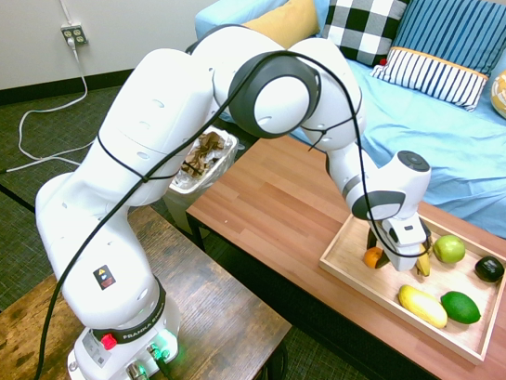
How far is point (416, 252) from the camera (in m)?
0.82
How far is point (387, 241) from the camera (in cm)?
88.4
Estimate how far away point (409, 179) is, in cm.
74.0
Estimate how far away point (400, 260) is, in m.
0.83
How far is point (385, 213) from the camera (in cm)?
74.7
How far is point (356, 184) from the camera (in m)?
0.76
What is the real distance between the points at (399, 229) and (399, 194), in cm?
10.9
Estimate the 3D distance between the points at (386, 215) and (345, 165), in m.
0.13
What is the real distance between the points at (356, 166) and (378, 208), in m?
0.10
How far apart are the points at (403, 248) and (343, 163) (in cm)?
22.7
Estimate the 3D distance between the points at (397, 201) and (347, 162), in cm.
13.0
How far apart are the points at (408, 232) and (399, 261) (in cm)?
8.2
